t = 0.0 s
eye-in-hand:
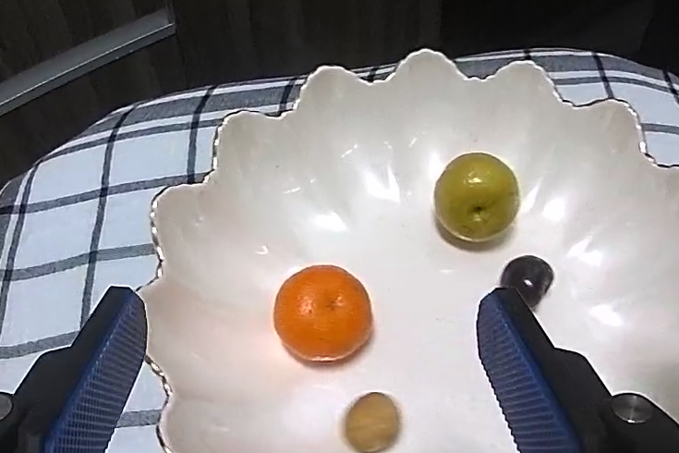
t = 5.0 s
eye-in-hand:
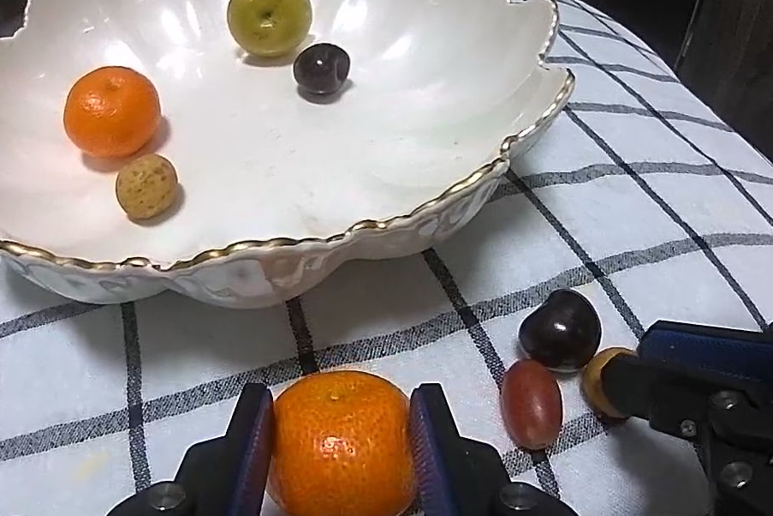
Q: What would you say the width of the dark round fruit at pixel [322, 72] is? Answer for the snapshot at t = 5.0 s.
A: 3cm
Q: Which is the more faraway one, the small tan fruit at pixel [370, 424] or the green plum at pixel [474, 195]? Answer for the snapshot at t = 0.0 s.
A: It would be the green plum.
